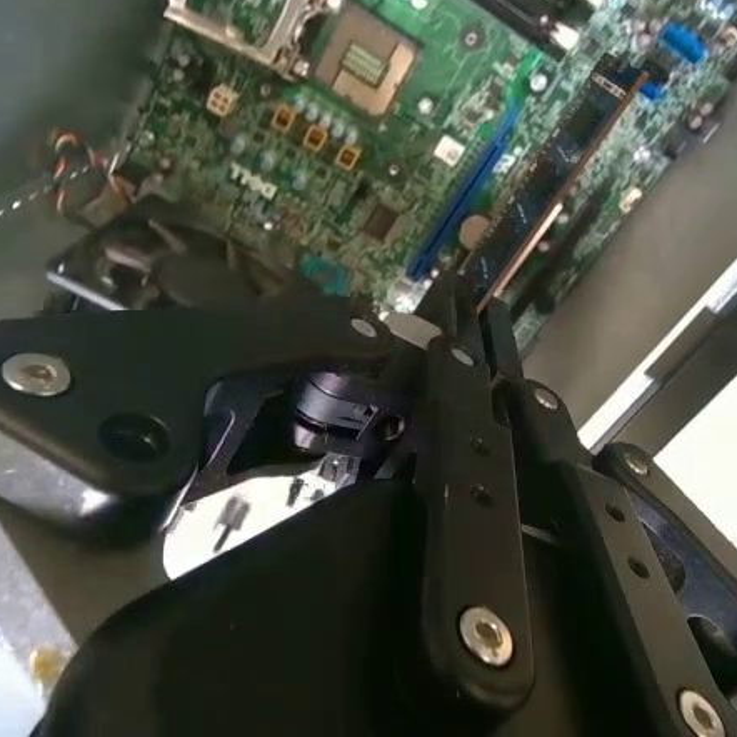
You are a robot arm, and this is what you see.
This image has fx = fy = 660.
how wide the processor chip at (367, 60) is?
Something like 1.6 in.
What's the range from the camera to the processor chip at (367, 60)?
It's 12.8 in away.
